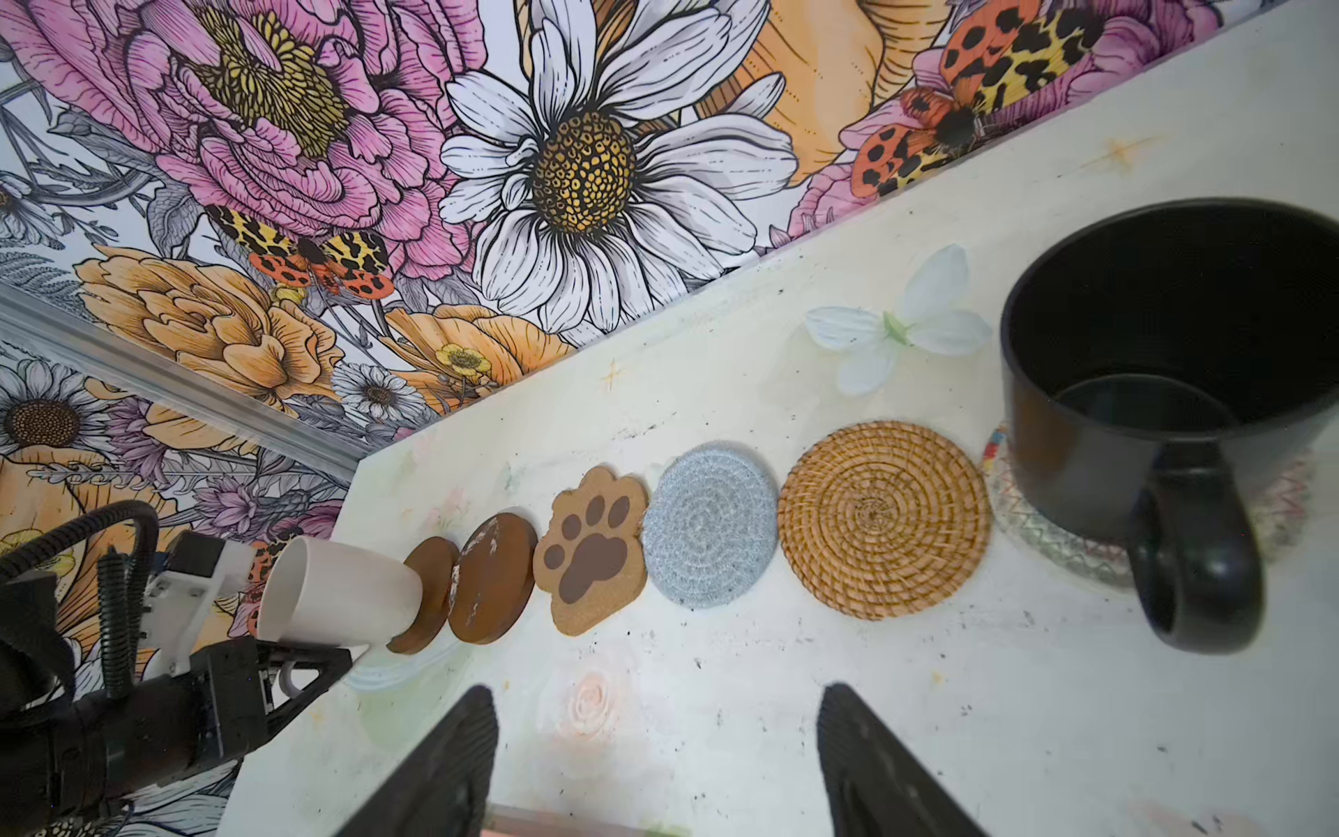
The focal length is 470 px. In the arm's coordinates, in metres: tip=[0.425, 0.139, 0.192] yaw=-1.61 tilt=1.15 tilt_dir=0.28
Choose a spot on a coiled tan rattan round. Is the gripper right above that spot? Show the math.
Coiled tan rattan round: pixel (886, 503)
Where the gripper would land: (873, 743)
Offset right in the picture ≈ 0.034 m
Offset up in the picture ≈ 0.104 m
Picture right, in the arm's axes = (cos(yaw), sin(yaw)) = (cos(-1.61), sin(-1.61)) = (-0.039, -0.999)
Picture up, in the arm's axes = (-sin(yaw), cos(yaw)) = (0.999, -0.039)
Move = offset right × picture right + offset up × picture up = 0.034 × (-0.039, -0.999) + 0.104 × (0.999, -0.039) = (0.103, -0.038) m
New position = tip + move = (0.425, 0.139) + (0.103, -0.038) = (0.528, 0.101) m
Length of the move = √(0.103² + (-0.038)²) = 0.110 m
Lined up (within 0.02 m)? 0.110 ≥ 0.02, so no
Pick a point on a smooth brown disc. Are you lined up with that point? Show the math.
Smooth brown disc: pixel (495, 582)
Where the gripper would land: (873, 743)
Offset right in the picture ≈ -0.284 m
Offset up in the picture ≈ 0.123 m
Picture right, in the arm's axes = (cos(yaw), sin(yaw)) = (cos(-1.61), sin(-1.61)) = (-0.039, -0.999)
Picture up, in the arm's axes = (-sin(yaw), cos(yaw)) = (0.999, -0.039)
Move = offset right × picture right + offset up × picture up = -0.284 × (-0.039, -0.999) + 0.123 × (0.999, -0.039) = (0.134, 0.279) m
New position = tip + move = (0.425, 0.139) + (0.134, 0.279) = (0.559, 0.418) m
Length of the move = √(0.134² + 0.279²) = 0.310 m
Lined up (within 0.02 m)? 0.310 ≥ 0.02, so no
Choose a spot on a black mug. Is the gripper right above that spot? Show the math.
Black mug: pixel (1169, 338)
Where the gripper would land: (873, 743)
Offset right in the picture ≈ 0.151 m
Offset up in the picture ≈ 0.119 m
Picture right, in the arm's axes = (cos(yaw), sin(yaw)) = (cos(-1.61), sin(-1.61)) = (-0.039, -0.999)
Picture up, in the arm's axes = (-sin(yaw), cos(yaw)) = (0.999, -0.039)
Move = offset right × picture right + offset up × picture up = 0.151 × (-0.039, -0.999) + 0.119 × (0.999, -0.039) = (0.113, -0.155) m
New position = tip + move = (0.425, 0.139) + (0.113, -0.155) = (0.538, -0.016) m
Length of the move = √(0.113² + (-0.155)²) = 0.192 m
Lined up (within 0.02 m)? 0.192 ≥ 0.02, so no
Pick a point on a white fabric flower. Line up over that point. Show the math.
White fabric flower: pixel (611, 213)
Where the gripper would land: (873, 743)
Offset right in the picture ≈ -0.104 m
Offset up in the picture ≈ 0.371 m
Picture right, in the arm's axes = (cos(yaw), sin(yaw)) = (cos(-1.61), sin(-1.61)) = (-0.039, -0.999)
Picture up, in the arm's axes = (-sin(yaw), cos(yaw)) = (0.999, -0.039)
Move = offset right × picture right + offset up × picture up = -0.104 × (-0.039, -0.999) + 0.371 × (0.999, -0.039) = (0.375, 0.089) m
New position = tip + move = (0.425, 0.139) + (0.375, 0.089) = (0.800, 0.228) m
Length of the move = √(0.375² + 0.089²) = 0.385 m
Lined up to begin with (within 0.02 m)? 0.385 ≥ 0.02, so no
